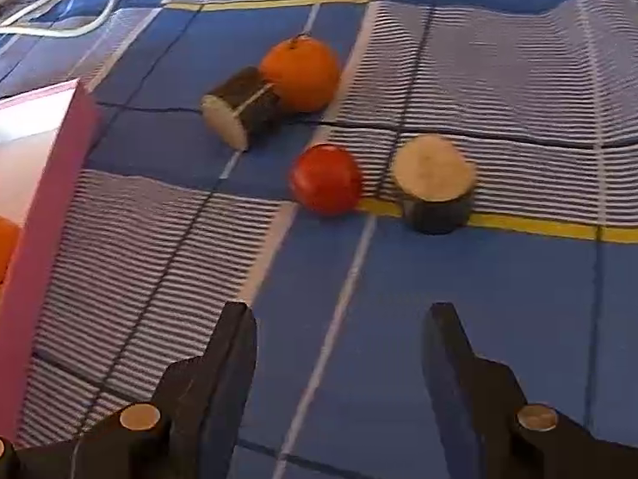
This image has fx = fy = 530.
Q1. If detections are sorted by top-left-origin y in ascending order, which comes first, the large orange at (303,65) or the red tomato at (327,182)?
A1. the large orange

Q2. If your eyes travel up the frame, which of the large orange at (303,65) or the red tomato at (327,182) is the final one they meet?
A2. the large orange

